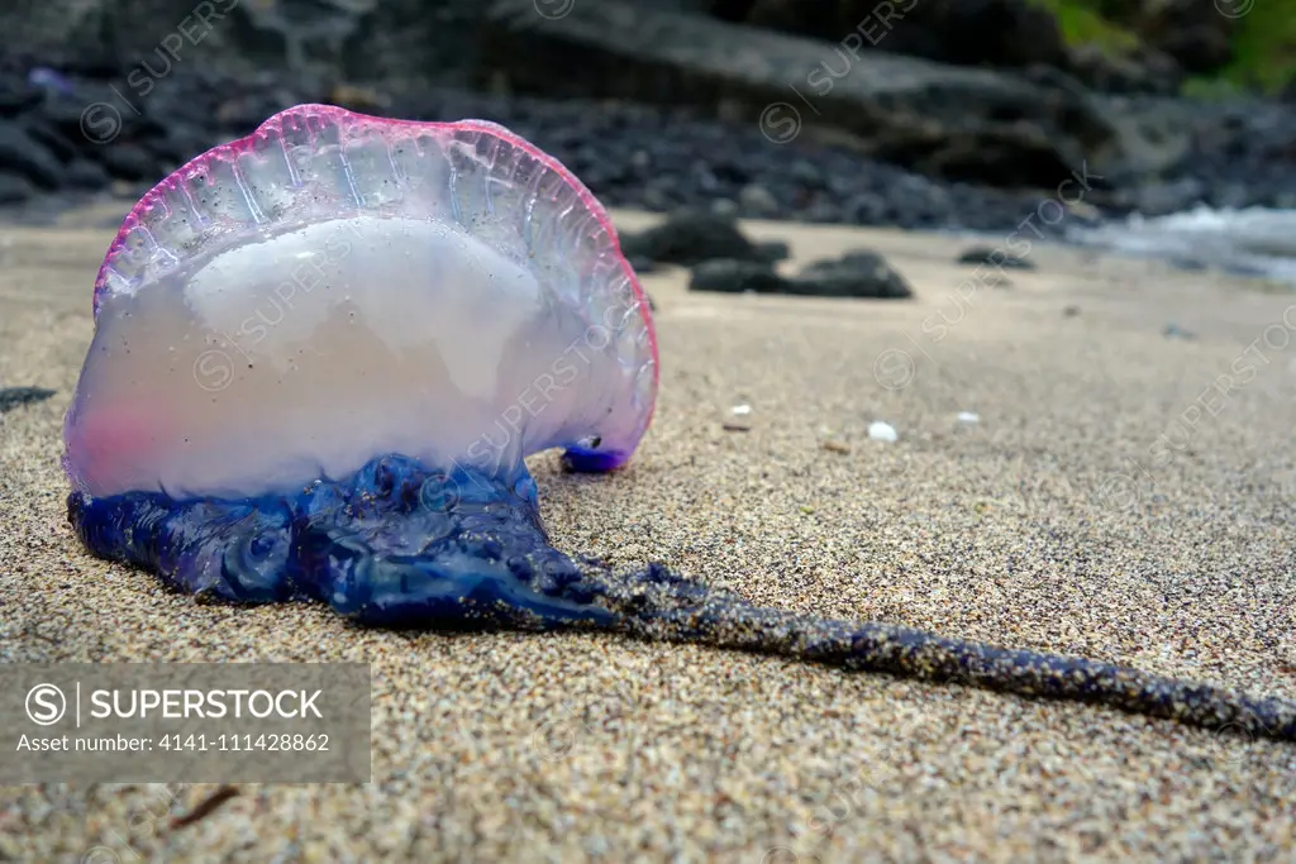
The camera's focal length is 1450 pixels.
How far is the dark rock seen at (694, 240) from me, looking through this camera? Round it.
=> 115 centimetres.
